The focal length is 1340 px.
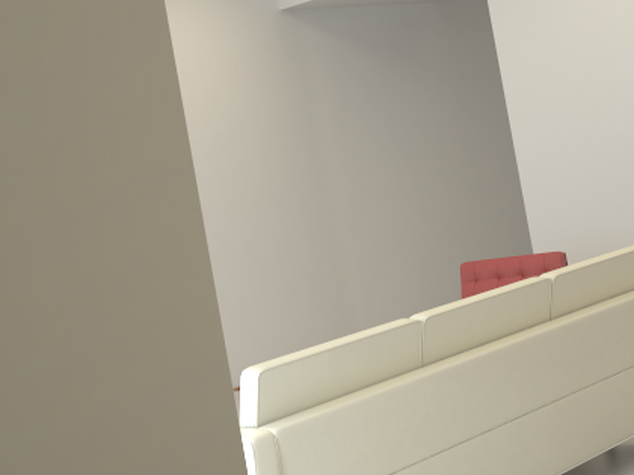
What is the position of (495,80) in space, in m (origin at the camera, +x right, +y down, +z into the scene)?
(1.62, -1.42, 11.95)

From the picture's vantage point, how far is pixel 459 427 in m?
4.78

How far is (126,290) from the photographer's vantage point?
195 centimetres

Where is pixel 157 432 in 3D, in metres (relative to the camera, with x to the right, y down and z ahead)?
(-0.23, 0.28, 1.97)

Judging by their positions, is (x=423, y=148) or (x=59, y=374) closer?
(x=59, y=374)

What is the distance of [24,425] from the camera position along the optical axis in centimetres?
182

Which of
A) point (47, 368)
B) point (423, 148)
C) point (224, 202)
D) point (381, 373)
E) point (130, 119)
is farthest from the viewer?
point (423, 148)

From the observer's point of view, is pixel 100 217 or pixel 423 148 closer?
pixel 100 217

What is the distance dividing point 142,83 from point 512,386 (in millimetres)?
3234

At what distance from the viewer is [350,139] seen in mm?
10601

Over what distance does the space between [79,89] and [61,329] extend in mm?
338

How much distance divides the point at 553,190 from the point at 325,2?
2555 millimetres

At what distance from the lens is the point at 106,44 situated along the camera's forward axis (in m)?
1.96

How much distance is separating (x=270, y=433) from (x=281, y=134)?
6115mm

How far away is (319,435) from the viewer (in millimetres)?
4268

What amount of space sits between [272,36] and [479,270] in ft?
10.6

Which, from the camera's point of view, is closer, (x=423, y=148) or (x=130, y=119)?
(x=130, y=119)

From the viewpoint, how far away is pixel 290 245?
396 inches

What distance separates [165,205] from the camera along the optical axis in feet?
6.59

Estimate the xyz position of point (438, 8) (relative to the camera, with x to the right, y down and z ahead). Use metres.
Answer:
(1.06, -2.00, 11.49)

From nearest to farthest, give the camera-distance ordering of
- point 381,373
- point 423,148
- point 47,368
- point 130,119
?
1. point 47,368
2. point 130,119
3. point 381,373
4. point 423,148

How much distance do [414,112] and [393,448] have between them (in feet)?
22.5

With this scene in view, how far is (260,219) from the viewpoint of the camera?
9.88 meters
